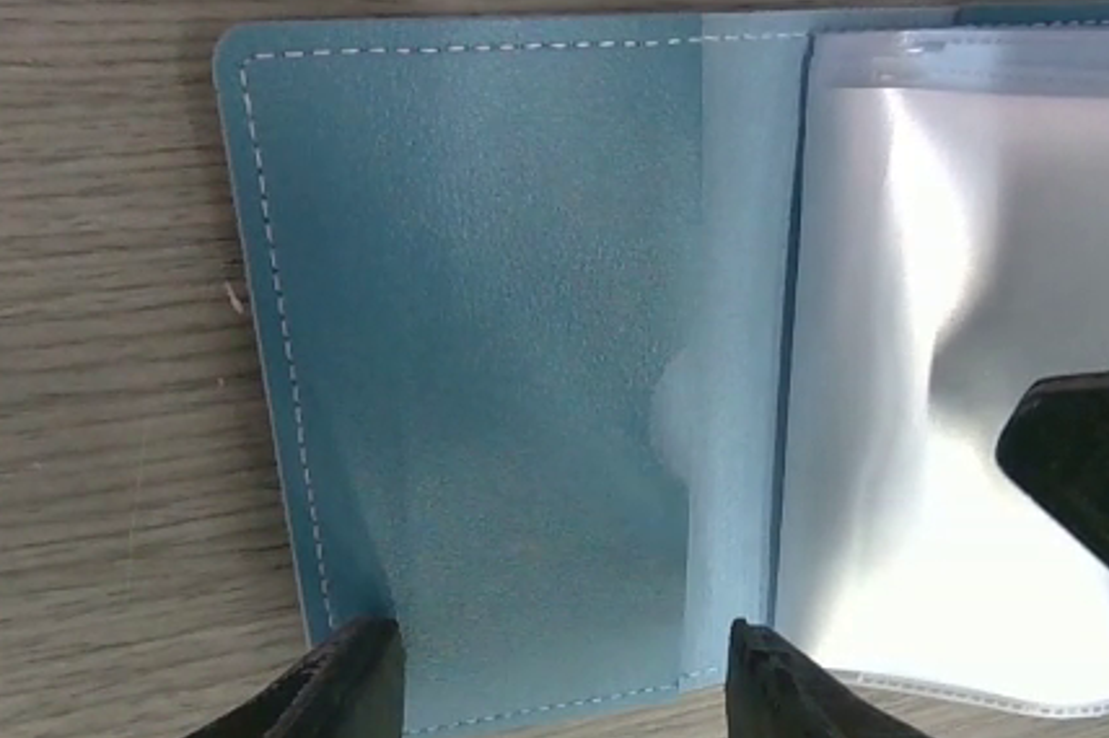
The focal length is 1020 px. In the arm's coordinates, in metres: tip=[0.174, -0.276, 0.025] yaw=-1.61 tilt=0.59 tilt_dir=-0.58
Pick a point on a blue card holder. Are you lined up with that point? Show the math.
Blue card holder: at (516, 226)
Where the gripper would land: (539, 614)
Offset right in the image ≈ -0.003 m
Offset up in the image ≈ 0.059 m
Image right, in the arm's axes = (cos(yaw), sin(yaw)) = (cos(-1.61), sin(-1.61)) = (-0.039, -0.999)
Image up, in the arm's axes = (-sin(yaw), cos(yaw)) = (0.999, -0.039)
Move = offset right · image right + offset up · image up = -0.003 · (-0.039, -0.999) + 0.059 · (0.999, -0.039) = (0.059, 0.001) m
New position = tip + move = (0.174, -0.276) + (0.059, 0.001) = (0.233, -0.275) m
Distance to move = √(0.059² + 0.001²) = 0.059 m
Lined up (within 0.02 m)? 0.059 ≥ 0.02, so no
